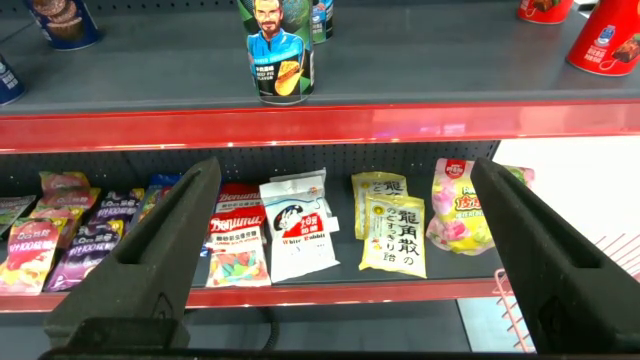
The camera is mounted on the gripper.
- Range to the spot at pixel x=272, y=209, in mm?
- Somewhere near 727 millimetres.
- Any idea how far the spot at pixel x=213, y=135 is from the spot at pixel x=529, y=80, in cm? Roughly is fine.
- Straight line: 36 centimetres.
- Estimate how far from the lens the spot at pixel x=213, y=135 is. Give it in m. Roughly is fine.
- It's 0.35 metres away.
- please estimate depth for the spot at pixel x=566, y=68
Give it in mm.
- I'd estimate 401 millimetres.
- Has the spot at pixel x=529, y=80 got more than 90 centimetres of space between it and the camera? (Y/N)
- N
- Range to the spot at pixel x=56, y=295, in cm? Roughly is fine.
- The depth is 66 centimetres.
